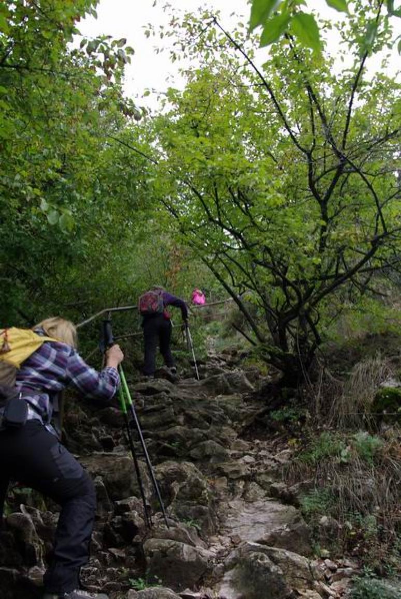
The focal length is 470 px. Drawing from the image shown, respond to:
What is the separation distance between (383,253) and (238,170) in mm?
2775

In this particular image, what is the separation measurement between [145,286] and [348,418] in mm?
5415

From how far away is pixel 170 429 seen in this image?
20.8 ft

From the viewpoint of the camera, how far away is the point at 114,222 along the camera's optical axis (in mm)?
8195

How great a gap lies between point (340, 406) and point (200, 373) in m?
4.74

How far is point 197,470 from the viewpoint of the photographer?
526cm

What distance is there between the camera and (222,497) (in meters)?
5.26

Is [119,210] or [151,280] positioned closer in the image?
[119,210]

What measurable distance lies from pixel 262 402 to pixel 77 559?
224 inches

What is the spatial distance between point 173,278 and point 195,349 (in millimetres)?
1887

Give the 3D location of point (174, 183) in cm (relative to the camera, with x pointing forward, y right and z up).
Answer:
(671, -36, 165)

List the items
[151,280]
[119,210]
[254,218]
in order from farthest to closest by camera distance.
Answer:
[151,280]
[119,210]
[254,218]

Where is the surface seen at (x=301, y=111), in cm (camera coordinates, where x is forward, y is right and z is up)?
(673, 145, 269)

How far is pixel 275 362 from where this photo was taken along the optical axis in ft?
25.6

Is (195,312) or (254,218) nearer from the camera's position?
(254,218)

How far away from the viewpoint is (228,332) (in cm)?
1586

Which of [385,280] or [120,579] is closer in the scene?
[120,579]

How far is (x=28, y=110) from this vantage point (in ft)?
15.8

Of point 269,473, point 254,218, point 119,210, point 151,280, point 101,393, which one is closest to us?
point 101,393

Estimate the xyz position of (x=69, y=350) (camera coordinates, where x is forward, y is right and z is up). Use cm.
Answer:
(323, -90, -35)

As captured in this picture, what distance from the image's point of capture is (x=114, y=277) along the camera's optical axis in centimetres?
888

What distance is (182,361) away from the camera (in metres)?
11.6

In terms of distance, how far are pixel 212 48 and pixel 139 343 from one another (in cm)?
604
